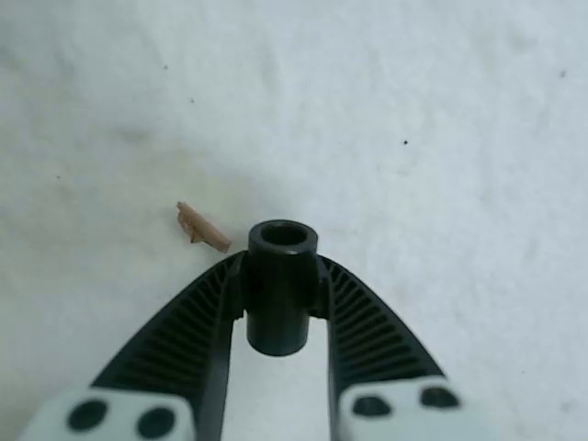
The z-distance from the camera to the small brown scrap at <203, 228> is 139 mm.
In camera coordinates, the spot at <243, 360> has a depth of 155 mm.
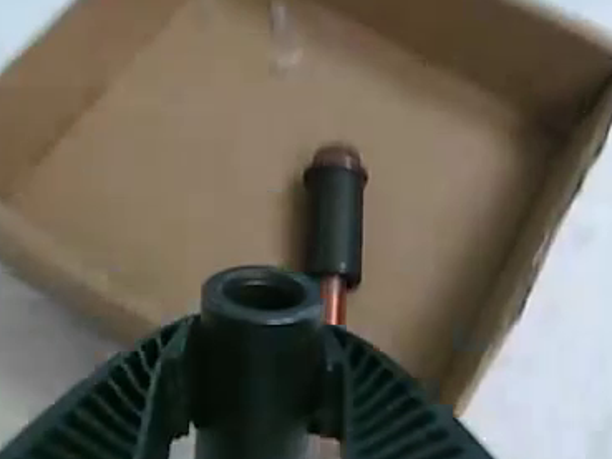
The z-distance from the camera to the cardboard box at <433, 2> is 238 mm.
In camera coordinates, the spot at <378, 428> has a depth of 99 mm.
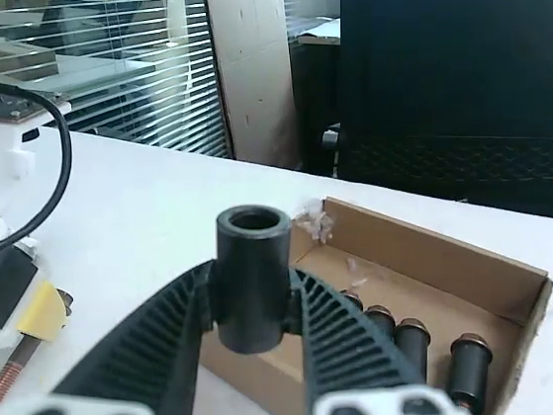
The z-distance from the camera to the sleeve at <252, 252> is 109 mm.
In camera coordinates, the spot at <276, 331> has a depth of 121 mm.
